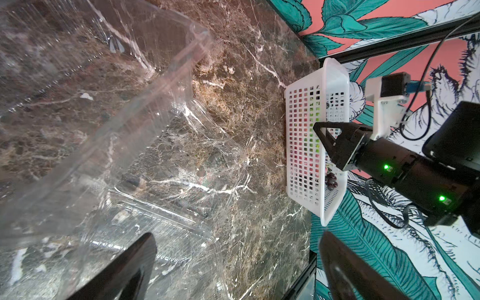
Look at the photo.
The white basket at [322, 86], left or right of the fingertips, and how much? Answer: About 17.5 centimetres to the right, I think.
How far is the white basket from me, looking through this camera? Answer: It's about 33.9 centimetres away.
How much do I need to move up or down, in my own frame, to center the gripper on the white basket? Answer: Should be 3.4 centimetres up.
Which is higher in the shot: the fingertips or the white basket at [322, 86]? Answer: In the shot, the white basket at [322, 86] appears higher than the fingertips.
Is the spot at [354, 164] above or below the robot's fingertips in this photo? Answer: The spot at [354, 164] appears above the robot's fingertips in the photo.
